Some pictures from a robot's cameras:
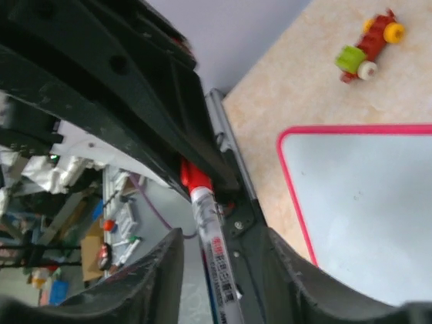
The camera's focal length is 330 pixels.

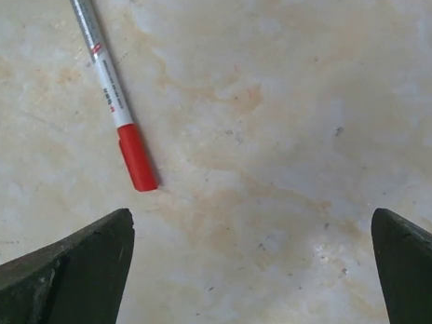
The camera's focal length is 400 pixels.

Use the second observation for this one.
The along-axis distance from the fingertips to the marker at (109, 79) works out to 4 in.
